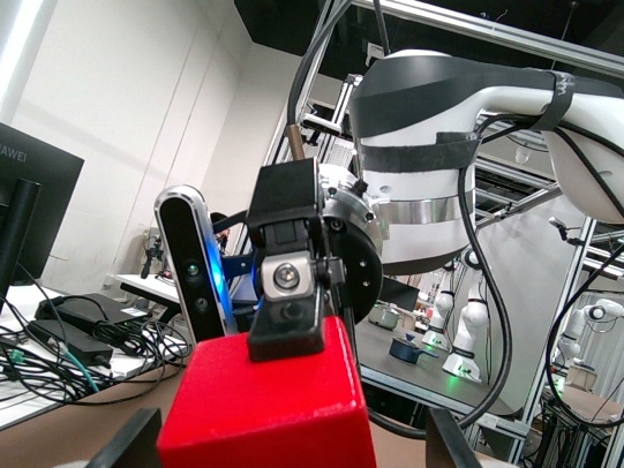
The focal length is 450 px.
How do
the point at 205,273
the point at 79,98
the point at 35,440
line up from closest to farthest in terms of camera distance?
the point at 205,273 < the point at 35,440 < the point at 79,98

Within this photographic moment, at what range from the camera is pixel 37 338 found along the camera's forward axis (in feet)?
2.936

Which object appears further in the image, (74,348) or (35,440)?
(74,348)

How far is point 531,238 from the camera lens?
226.0 cm

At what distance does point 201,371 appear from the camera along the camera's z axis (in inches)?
5.23

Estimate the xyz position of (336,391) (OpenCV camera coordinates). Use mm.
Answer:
(6, 41, 115)

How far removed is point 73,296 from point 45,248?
0.453ft

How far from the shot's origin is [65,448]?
63.4 cm

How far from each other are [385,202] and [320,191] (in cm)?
22.9

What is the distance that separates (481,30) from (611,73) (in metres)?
0.367

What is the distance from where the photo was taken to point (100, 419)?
74.9 centimetres

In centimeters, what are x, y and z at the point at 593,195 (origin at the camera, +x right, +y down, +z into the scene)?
(29.3, -4.0, 45.5)

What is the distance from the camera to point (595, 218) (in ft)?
1.553

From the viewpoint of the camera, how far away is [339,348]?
0.132 meters

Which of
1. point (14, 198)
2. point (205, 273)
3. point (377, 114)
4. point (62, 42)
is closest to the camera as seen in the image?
point (205, 273)

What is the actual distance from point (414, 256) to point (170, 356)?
0.903m

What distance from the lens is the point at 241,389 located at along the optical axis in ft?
0.400

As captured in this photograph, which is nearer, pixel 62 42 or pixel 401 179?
pixel 401 179

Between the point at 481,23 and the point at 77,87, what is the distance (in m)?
2.653

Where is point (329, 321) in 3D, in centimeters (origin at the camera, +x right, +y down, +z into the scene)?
(0.6, 2.9, 14.8)

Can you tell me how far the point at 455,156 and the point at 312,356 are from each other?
12.15 inches

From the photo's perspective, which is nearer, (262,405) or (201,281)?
(262,405)

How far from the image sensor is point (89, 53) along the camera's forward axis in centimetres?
295.0
